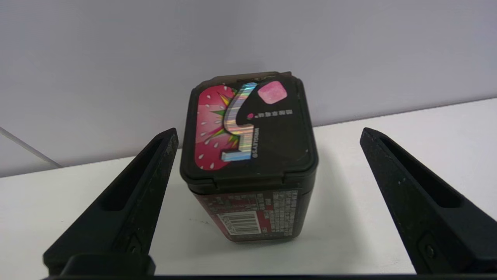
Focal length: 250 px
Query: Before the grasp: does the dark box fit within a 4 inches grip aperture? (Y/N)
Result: Y.
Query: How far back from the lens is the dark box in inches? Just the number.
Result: 3
